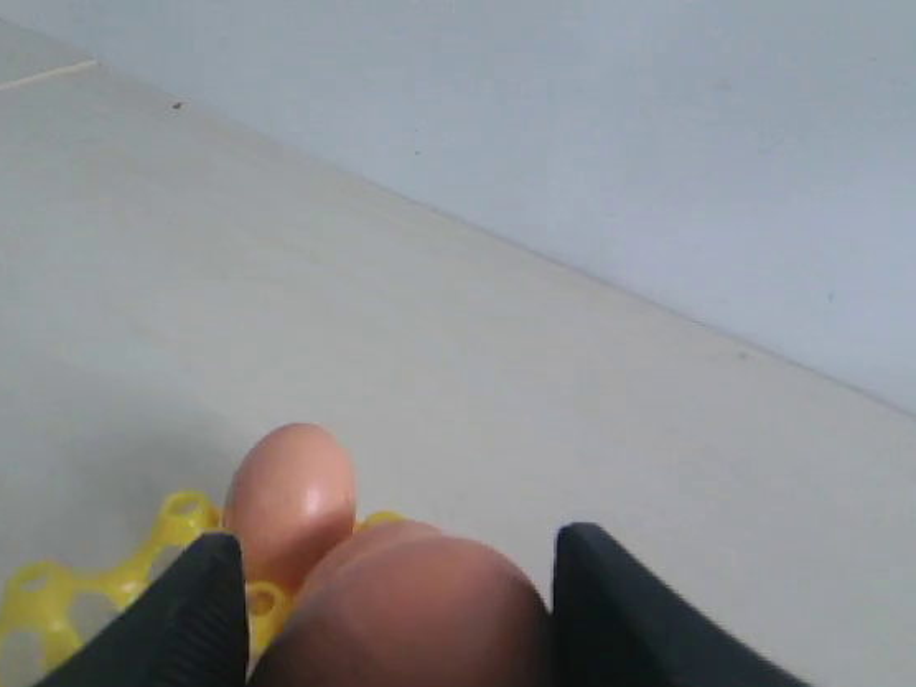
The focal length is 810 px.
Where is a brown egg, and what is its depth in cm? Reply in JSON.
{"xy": [409, 679], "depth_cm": 9.5}
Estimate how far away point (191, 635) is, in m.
0.092
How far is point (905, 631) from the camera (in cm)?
30.1
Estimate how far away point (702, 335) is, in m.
0.441
